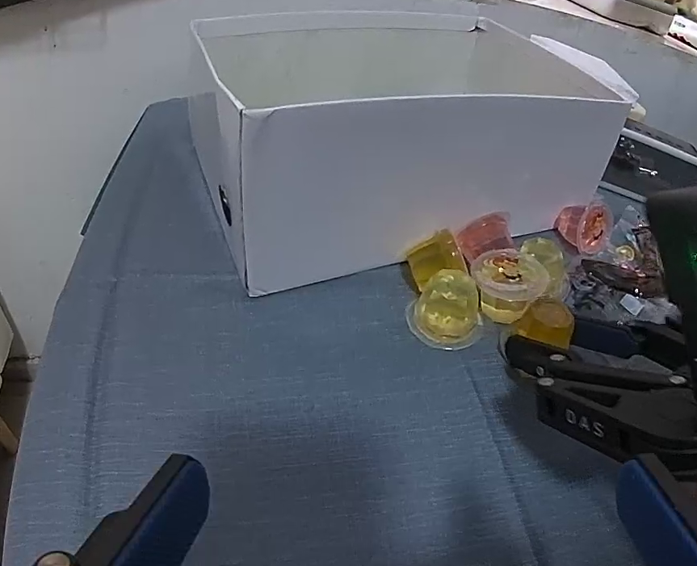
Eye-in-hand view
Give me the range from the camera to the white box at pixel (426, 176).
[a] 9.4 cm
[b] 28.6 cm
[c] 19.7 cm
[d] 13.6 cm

b

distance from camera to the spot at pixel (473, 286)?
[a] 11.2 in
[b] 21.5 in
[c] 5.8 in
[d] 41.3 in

a

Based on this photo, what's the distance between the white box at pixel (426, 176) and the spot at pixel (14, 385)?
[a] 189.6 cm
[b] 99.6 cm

b

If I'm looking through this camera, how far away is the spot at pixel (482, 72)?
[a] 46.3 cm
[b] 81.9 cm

a

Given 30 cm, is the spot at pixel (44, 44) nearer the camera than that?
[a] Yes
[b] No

b

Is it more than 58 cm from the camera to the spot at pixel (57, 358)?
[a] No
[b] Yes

a

